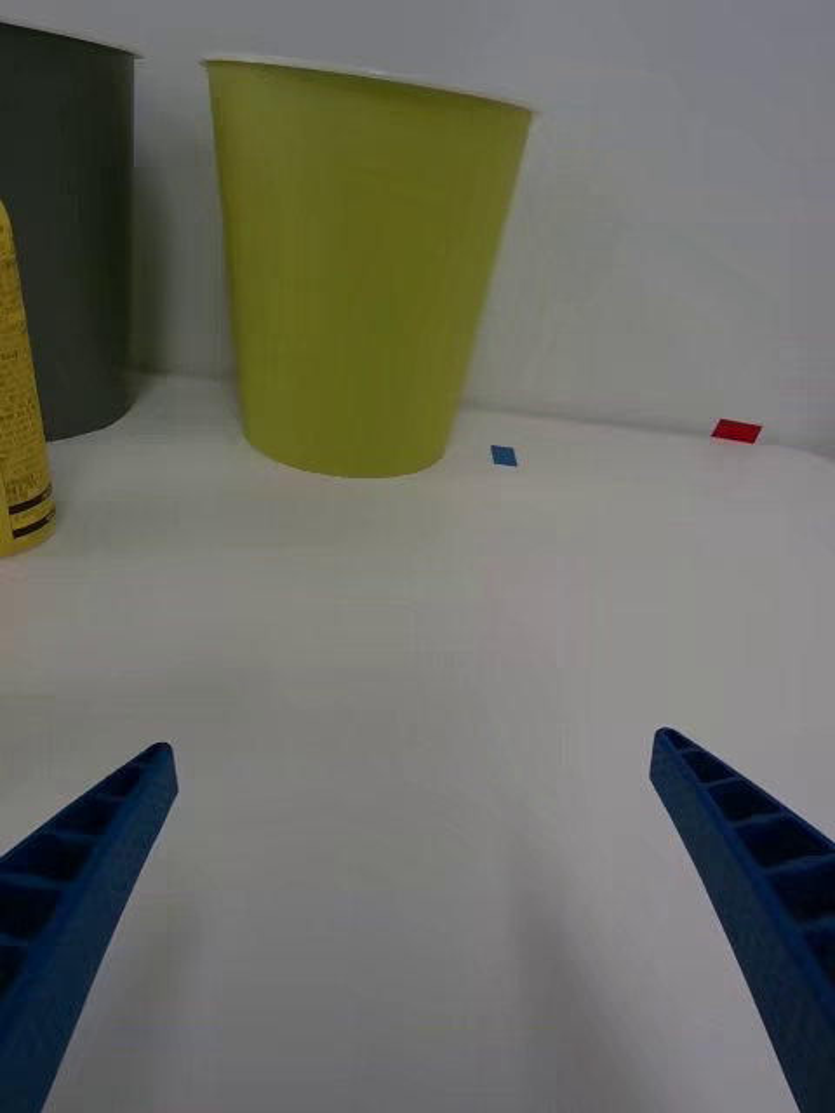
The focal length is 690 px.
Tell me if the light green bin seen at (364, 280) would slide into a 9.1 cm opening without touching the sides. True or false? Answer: False.
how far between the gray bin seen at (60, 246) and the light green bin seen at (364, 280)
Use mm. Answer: 181 mm.
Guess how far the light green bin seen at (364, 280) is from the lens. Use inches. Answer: 15.6 in.
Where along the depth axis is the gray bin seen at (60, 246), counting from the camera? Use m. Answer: 0.399 m.
